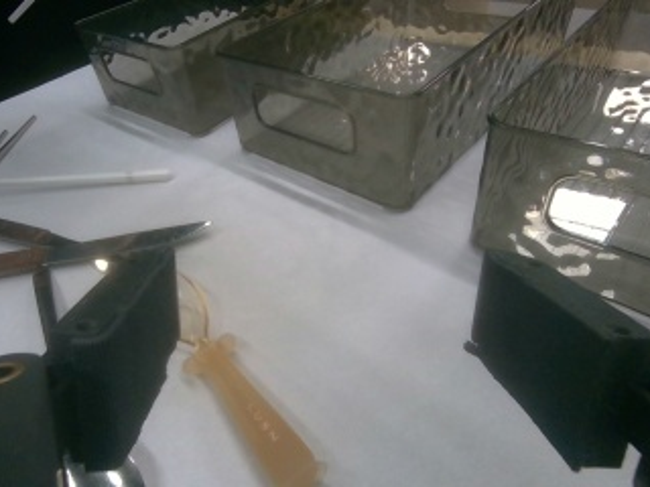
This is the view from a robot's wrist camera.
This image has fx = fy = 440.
Give the depth of the spot at pixel (196, 394) relative to the camera. (in millimeters)
About 196 mm.

Depth reading at the spot at pixel (313, 384), in millimeters?
About 197 mm.

depth check: the spot at pixel (285, 183) beyond the spot at pixel (384, 429)?
Yes.

The spot at pixel (384, 449) or the spot at pixel (449, 352), farther from camera?
The spot at pixel (449, 352).

What's the camera's distance to the spot at pixel (573, 173), in millimeters?
About 191 mm.

